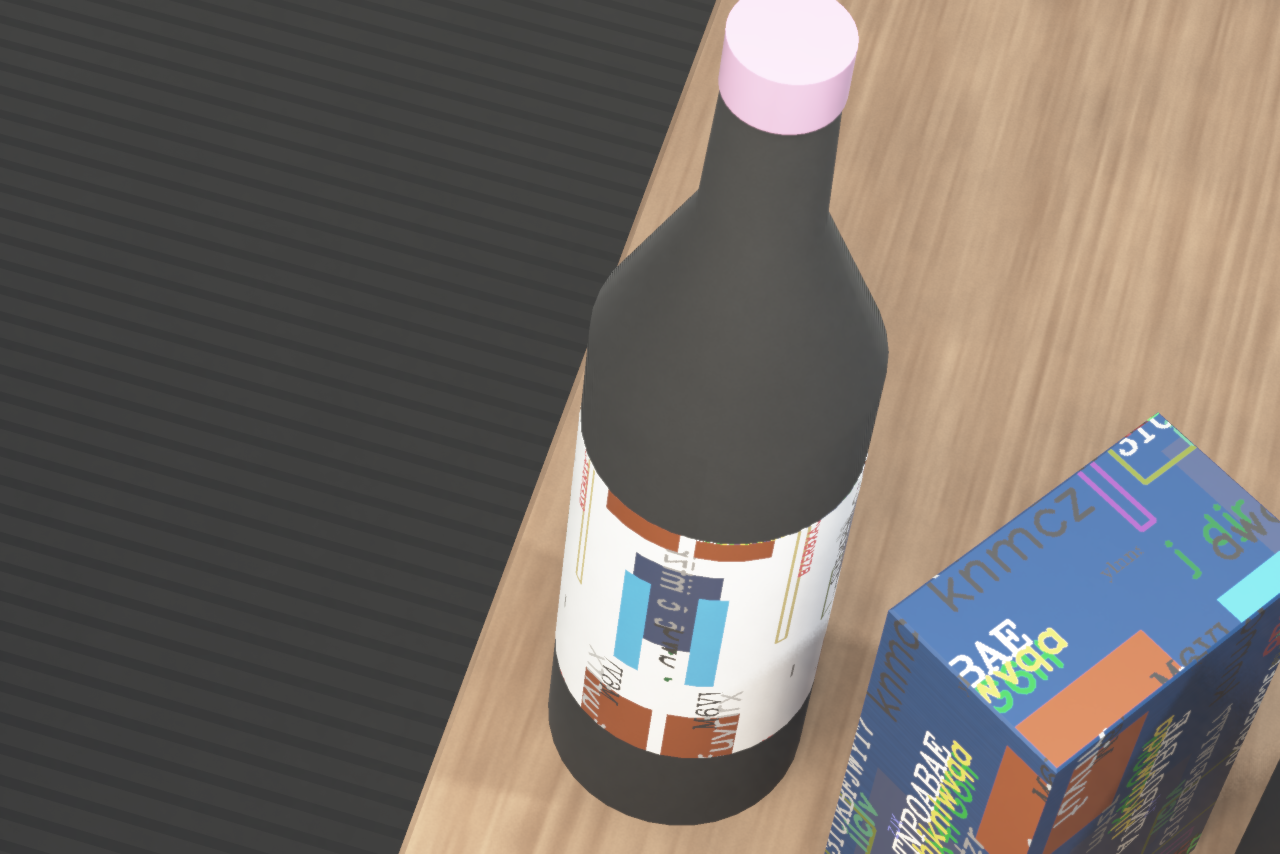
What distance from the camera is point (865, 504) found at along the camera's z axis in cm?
103.7

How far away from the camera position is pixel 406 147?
205.8 cm

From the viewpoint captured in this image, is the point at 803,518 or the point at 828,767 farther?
the point at 828,767

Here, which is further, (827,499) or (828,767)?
(828,767)

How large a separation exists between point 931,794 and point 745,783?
0.340ft

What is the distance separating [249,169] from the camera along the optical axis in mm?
2038

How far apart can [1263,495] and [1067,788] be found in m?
0.256

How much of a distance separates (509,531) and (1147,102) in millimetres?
815

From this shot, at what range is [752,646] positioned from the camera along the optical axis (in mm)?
888

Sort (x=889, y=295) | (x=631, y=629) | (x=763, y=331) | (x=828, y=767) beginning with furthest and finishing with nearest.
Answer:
(x=889, y=295), (x=828, y=767), (x=631, y=629), (x=763, y=331)

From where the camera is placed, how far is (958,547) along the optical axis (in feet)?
3.381

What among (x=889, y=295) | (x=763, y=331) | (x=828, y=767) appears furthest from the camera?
(x=889, y=295)

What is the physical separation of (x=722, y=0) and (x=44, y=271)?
91.2 centimetres

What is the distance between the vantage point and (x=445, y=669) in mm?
1844

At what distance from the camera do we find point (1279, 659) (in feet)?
2.907

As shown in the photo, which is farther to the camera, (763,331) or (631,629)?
(631,629)

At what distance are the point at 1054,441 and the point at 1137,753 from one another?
0.733 ft

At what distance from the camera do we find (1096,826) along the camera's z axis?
871 millimetres

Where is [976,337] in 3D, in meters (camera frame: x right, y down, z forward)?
(0.109, -0.029, 1.079)

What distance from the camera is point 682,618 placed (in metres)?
0.875

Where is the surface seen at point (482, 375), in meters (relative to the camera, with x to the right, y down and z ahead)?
(-0.093, -0.030, 1.962)

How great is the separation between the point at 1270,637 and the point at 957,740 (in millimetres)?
91

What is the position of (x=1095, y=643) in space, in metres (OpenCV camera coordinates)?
(0.114, 0.054, 0.827)
